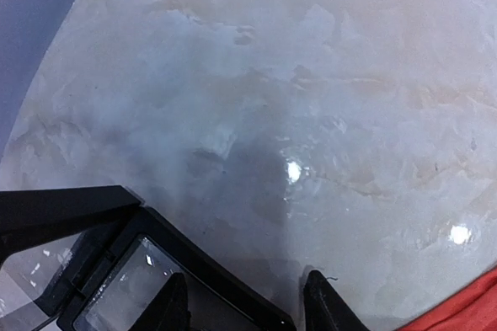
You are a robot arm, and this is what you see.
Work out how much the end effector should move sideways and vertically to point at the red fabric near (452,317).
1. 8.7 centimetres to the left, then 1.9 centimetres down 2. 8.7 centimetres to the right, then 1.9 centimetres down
2
